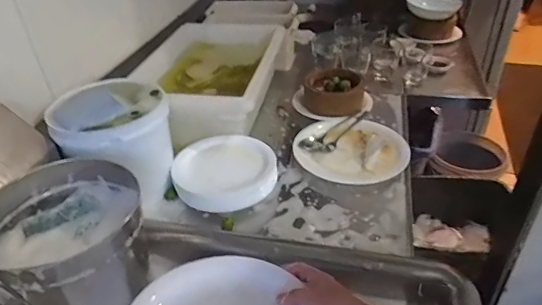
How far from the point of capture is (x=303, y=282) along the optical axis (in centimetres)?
53.4

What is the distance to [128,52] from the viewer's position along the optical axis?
107.6 cm

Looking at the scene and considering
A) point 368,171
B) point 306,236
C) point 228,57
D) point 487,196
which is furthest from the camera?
point 487,196

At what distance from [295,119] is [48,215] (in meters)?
0.59

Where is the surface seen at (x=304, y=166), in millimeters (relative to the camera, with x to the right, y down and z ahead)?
(64, 28, 810)

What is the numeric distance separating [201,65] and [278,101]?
0.21m

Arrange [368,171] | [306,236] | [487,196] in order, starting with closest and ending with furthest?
[306,236] → [368,171] → [487,196]

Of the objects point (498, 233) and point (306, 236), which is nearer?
point (306, 236)

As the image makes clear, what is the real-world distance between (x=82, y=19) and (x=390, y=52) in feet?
2.58

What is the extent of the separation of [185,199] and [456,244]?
0.86m

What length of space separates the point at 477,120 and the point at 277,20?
3.057 ft

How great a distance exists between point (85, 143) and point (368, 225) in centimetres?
47.2

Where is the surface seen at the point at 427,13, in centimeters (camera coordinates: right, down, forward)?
(47.7, -42.5, 129.1)

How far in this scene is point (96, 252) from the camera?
504 millimetres

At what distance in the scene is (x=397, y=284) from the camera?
2.037 ft

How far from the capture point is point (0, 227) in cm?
57.9

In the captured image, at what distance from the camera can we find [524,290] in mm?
890

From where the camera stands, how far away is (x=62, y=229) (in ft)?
1.94

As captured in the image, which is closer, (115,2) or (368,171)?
(368,171)

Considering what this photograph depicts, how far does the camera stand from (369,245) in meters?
0.66

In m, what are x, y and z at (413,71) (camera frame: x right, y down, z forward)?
(0.372, -0.210, 1.106)

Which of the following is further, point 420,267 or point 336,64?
point 336,64

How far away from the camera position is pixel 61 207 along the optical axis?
0.62 metres
